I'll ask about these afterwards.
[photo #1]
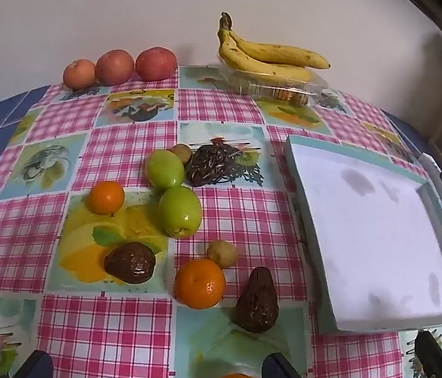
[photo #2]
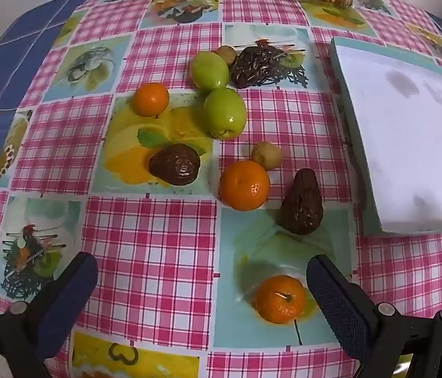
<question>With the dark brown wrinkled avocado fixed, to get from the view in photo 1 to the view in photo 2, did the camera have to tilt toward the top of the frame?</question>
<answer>no</answer>
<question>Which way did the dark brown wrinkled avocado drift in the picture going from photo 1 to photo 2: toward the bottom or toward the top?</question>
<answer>toward the top</answer>
